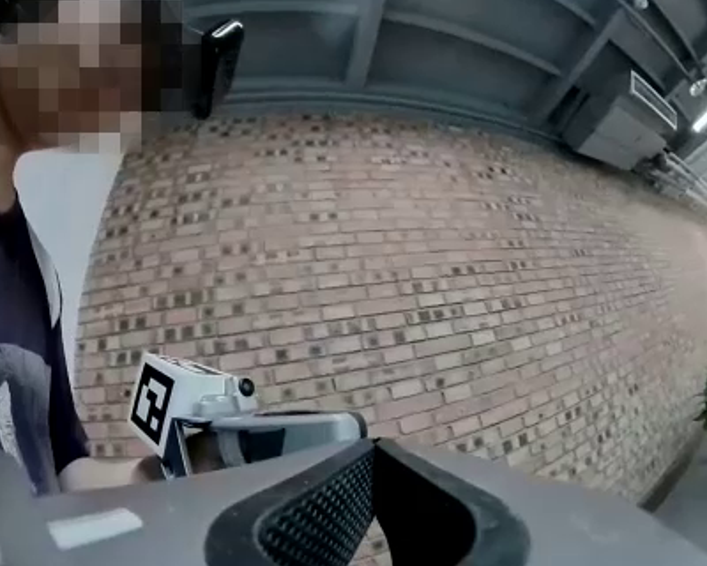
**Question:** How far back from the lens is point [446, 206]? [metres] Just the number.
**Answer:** 1.25

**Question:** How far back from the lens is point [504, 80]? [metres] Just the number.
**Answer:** 1.55

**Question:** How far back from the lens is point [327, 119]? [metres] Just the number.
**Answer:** 1.43

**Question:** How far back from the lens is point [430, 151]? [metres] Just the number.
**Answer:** 1.43

